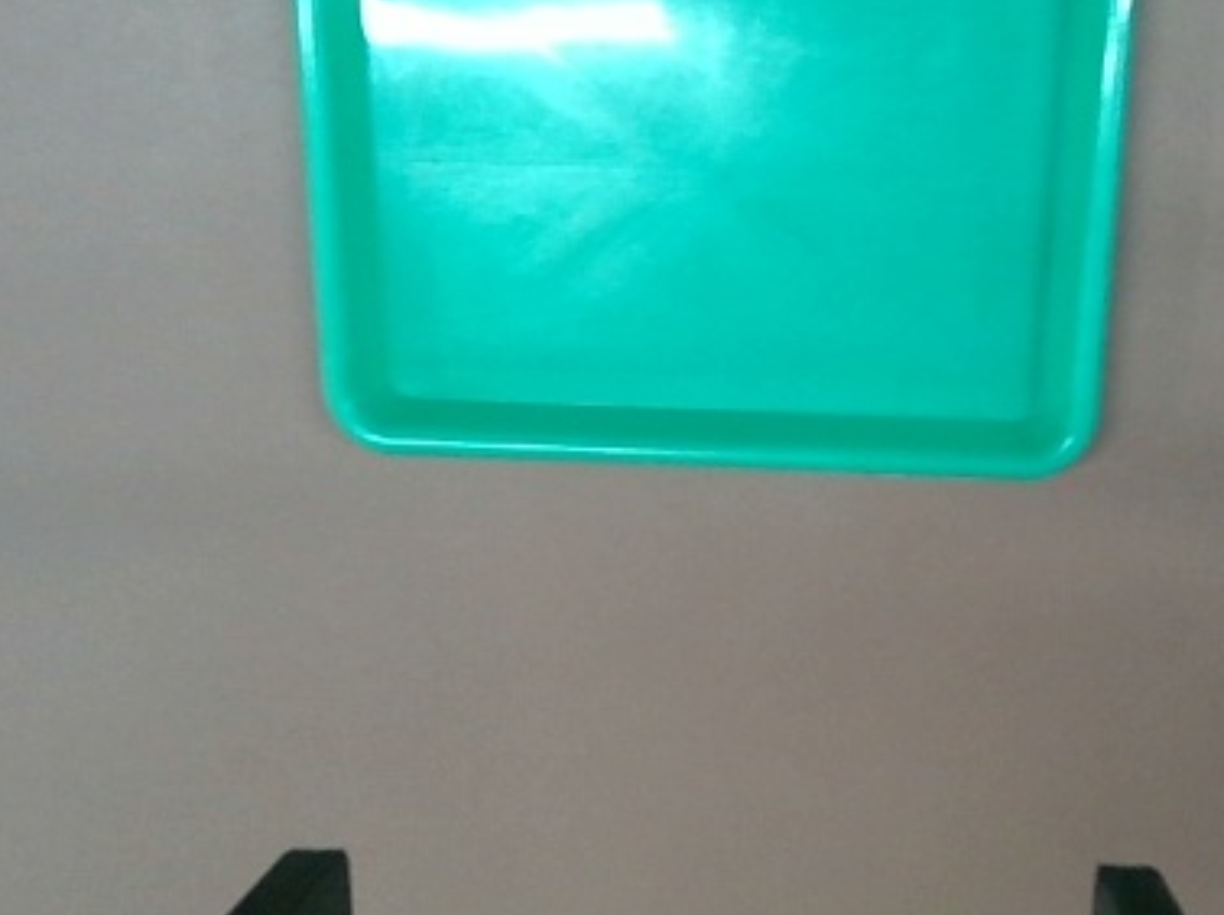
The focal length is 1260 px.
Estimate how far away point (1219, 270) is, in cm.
54.4
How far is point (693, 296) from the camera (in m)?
0.558
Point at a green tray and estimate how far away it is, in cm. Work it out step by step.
Position in the image: (715, 141)
Opposite edges: (310, 152), (1119, 161)
Apparent span = √((1119 - 310)² + (161 - 152)²) = 809 px
True span ≈ 33.5 cm
Depth = focal length · true span / apparent span = 1260 · 33.5 / 809 = 52.2 cm
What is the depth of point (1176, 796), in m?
0.614
